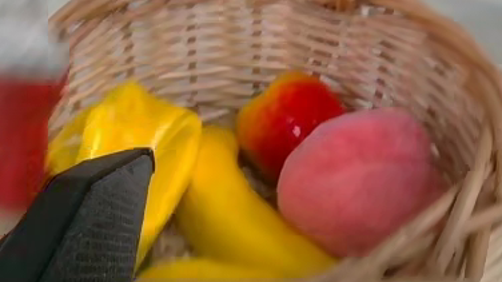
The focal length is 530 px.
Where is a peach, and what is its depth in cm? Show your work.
Pixel: (358, 177)
Edge pixels: (293, 225), (423, 128)
Size in pixels = √((423 - 293)² + (225 - 128)²) = 162 px
True size ≈ 6.3 cm
Depth = focal length × true size / size in pixels = 530 × 6.3 / 162 = 20.6 cm
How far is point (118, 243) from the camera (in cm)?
8.7
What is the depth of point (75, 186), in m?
0.078
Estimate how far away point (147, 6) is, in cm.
25.3
